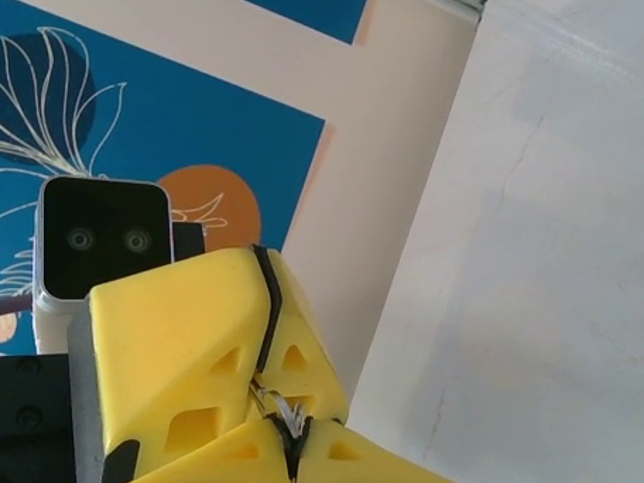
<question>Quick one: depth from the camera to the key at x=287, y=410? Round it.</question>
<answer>Roughly 4 inches.</answer>
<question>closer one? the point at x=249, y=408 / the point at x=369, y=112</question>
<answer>The point at x=249, y=408.</answer>
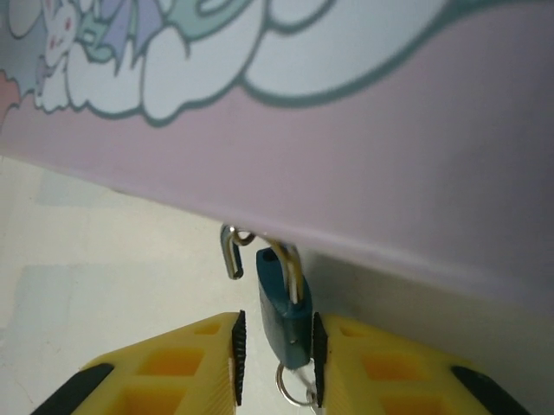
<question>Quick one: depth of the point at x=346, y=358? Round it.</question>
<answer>Roughly 3 inches.</answer>
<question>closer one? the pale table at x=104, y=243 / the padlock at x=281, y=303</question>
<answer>The padlock.</answer>
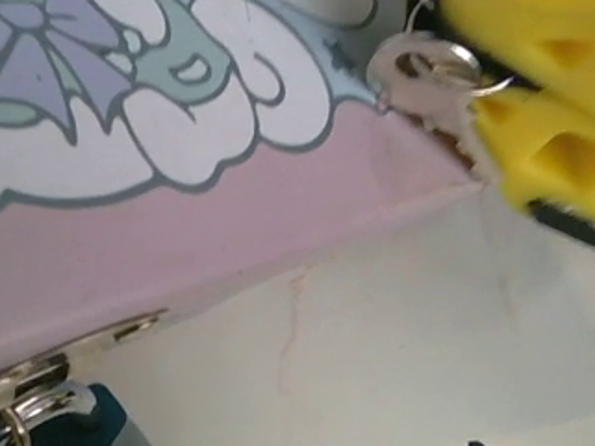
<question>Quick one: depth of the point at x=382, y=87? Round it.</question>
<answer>Roughly 4 inches.</answer>
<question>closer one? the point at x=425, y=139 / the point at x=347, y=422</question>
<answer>The point at x=425, y=139.</answer>
